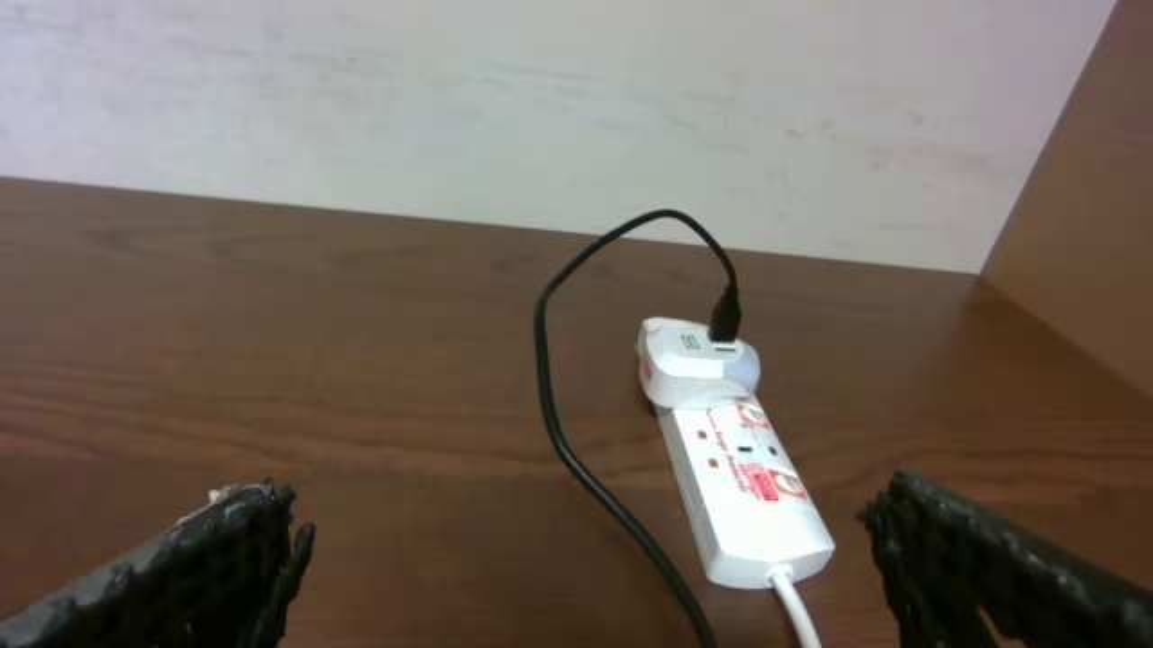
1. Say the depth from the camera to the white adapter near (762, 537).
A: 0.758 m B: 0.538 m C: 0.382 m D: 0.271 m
D
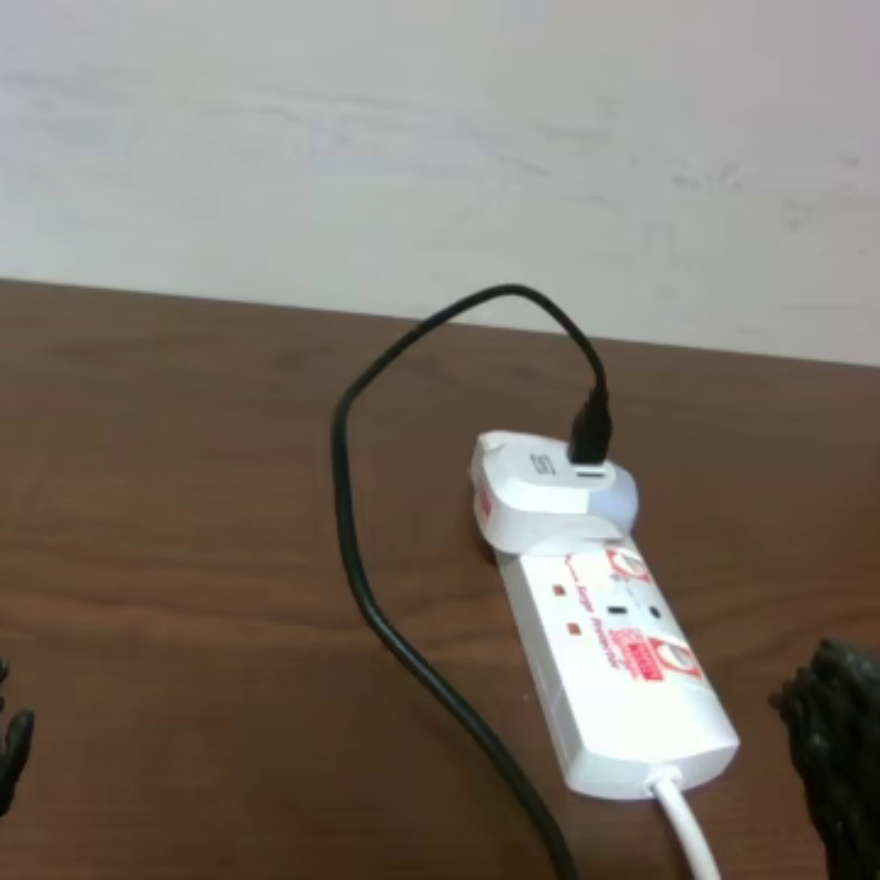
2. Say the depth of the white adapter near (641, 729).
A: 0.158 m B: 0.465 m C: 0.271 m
C
